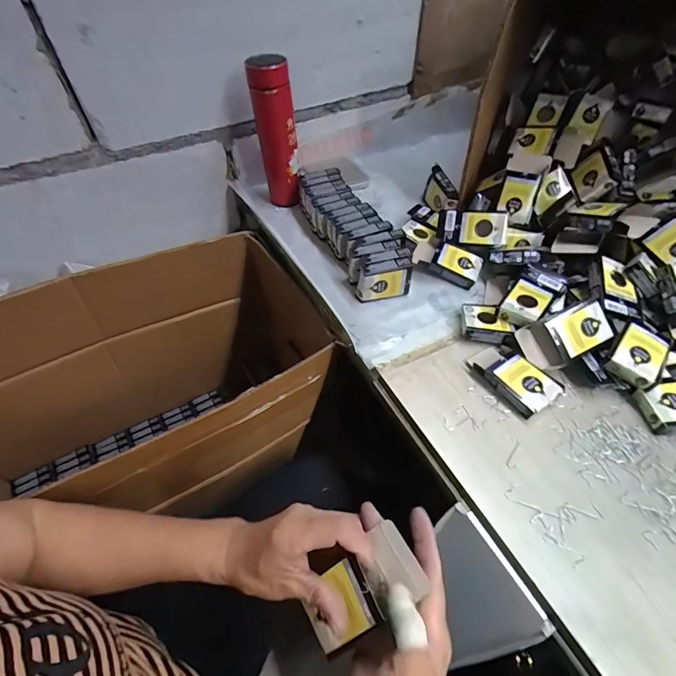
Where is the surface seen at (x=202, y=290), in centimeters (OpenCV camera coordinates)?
(-26.8, -9.3, 77.9)

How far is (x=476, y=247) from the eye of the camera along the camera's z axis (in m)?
0.62

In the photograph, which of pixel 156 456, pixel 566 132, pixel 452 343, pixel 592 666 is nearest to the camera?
pixel 592 666

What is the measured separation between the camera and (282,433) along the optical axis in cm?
61.0

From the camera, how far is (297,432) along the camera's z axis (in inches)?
25.35

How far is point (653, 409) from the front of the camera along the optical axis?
0.43m

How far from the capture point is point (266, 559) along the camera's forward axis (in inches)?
11.47

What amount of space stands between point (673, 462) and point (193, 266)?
2.441 feet

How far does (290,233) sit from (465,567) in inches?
21.10

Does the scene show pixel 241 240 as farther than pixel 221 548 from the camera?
Yes

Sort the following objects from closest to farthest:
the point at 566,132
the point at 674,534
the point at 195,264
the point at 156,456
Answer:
the point at 674,534, the point at 156,456, the point at 566,132, the point at 195,264

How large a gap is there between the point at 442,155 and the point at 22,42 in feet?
2.72

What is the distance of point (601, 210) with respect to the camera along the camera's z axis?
562 millimetres

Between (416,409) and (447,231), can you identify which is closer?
(416,409)

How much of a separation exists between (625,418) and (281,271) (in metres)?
0.61

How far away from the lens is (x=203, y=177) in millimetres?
730

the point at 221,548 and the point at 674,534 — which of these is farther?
the point at 674,534

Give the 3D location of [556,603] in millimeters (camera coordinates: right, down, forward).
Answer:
(183, 222, 331)

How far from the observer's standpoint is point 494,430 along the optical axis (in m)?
0.44

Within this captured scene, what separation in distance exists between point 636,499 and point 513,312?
237 mm

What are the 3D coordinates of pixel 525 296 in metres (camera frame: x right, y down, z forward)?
(0.248, -0.054, 0.522)

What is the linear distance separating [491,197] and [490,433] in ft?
1.33

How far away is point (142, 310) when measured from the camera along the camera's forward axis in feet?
2.46
